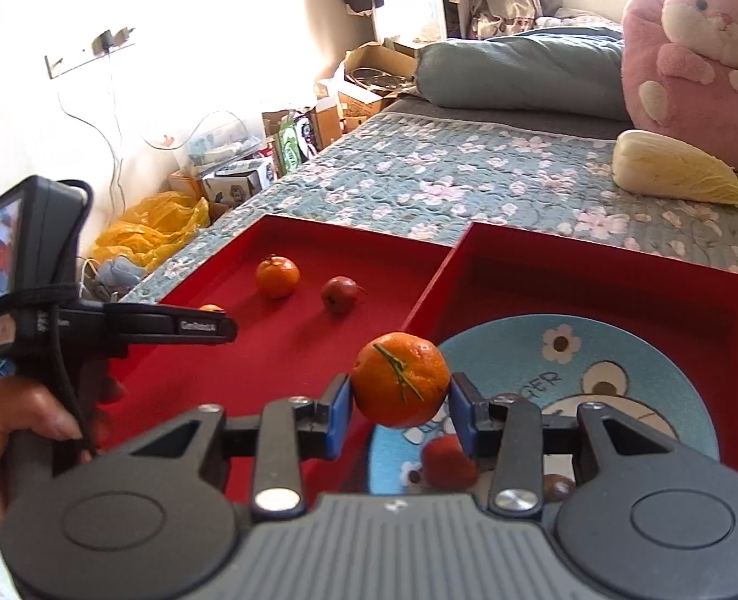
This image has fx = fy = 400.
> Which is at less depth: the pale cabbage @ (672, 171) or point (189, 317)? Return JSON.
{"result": "point (189, 317)"}
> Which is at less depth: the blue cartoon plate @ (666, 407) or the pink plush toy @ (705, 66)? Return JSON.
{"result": "blue cartoon plate"}
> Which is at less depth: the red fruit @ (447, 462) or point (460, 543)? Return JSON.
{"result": "point (460, 543)"}
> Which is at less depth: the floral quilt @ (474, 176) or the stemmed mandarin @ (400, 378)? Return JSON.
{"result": "stemmed mandarin"}
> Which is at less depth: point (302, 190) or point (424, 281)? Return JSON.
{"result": "point (424, 281)"}
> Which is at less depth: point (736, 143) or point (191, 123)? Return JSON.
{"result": "point (736, 143)"}
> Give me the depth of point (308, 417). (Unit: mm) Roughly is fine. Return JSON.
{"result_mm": 102}
